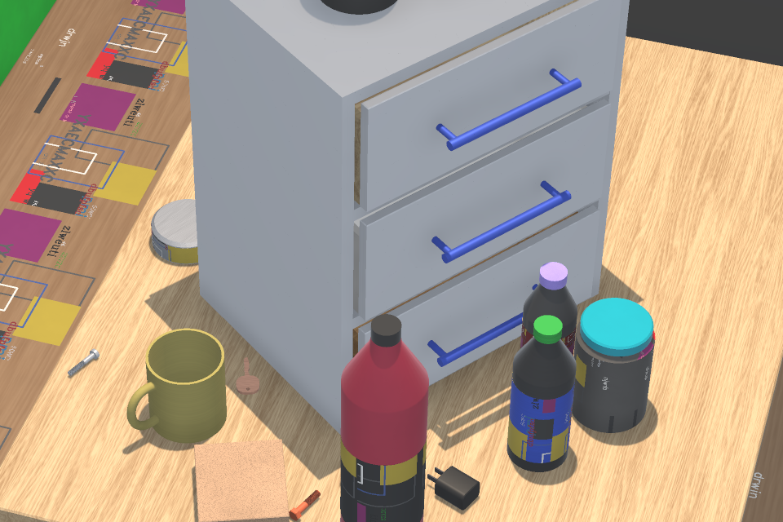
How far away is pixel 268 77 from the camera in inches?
97.33

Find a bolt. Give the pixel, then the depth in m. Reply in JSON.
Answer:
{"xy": [83, 362], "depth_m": 2.756}

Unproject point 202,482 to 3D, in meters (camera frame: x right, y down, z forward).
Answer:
(-0.201, 0.236, 2.594)

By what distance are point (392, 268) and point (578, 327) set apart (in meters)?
0.234

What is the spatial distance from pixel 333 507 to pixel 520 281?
0.335 m

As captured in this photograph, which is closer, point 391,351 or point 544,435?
point 391,351

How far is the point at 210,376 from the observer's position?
2.626m

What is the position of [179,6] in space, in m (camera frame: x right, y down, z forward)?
(-0.374, -0.448, 4.296)

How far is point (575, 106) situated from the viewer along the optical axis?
8.515ft

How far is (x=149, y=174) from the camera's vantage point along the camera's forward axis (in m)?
3.970

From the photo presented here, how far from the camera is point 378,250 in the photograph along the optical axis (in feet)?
8.275

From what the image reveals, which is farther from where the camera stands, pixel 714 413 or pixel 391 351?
pixel 714 413

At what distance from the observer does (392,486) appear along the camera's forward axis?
97.55 inches

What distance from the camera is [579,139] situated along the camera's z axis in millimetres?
2636

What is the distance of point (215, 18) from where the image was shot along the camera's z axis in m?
2.514

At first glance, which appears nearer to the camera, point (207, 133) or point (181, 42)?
point (207, 133)

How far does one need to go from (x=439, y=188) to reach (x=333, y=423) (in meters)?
0.326

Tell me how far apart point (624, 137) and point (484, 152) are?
56.8 centimetres
